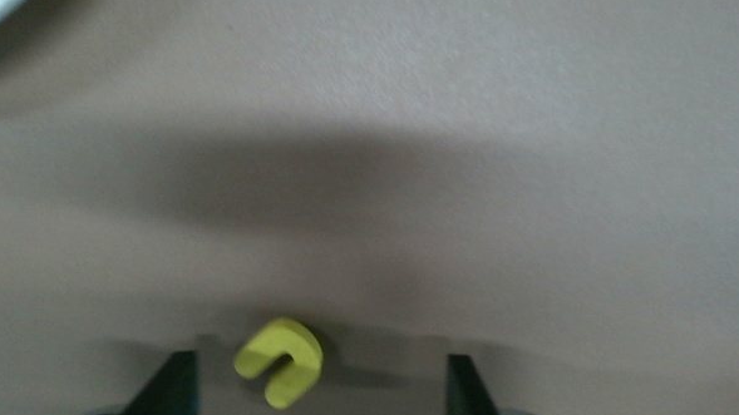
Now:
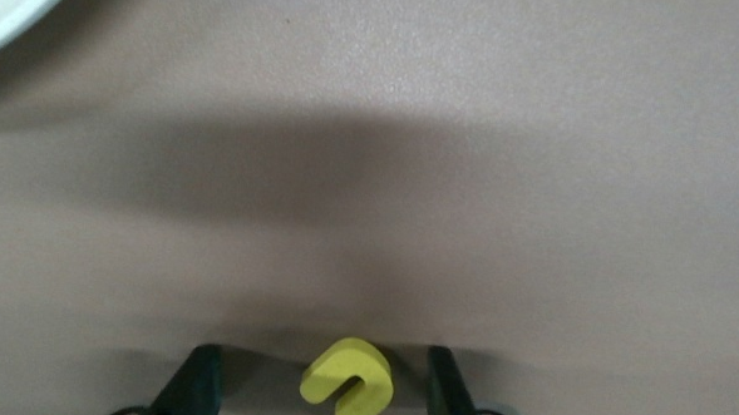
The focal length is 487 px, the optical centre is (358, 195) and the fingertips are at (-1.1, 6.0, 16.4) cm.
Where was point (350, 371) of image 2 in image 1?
[280, 348]
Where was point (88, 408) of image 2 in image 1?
[81, 396]
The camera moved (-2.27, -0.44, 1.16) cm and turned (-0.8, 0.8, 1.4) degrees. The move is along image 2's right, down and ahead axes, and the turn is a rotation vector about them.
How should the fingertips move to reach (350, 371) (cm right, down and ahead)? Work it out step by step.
Match in image 1: (280, 348)
Lens distortion: small
Corrected for the turn = (280, 348) rotated by (0.8, -0.8, -1.4) degrees = (277, 343)
Parallax in x = 277 − 350 = -73 px
Pixels from centre = 277 − 358 = -81 px
Depth = (focal length × move right − pixels from centre × move ahead) ÷ parallax = (487 × (-2.27) − (-81) × 1.16) ÷ (-73) = (-1105.49 − (-93.96)) ÷ (-73) = -1011.53 ÷ (-73) = 13.9 cm
Right of the camera = (x − centre x) × depth ÷ focal length = (350 − 358) × 13.9 ÷ 487 = -0.2 cm
Down from the camera = (y − centre y) × depth ÷ focal length = (371 − 195) × 13.9 ÷ 487 = 5.0 cm
Offset = (right, down, depth) − fingertips = (-0.2, 5.0, 13.9) − (-1.1, 6.0, 16.4) = (0.9, -1.0, -2.5) cm
Would closing now pinch that exact spot? maybe
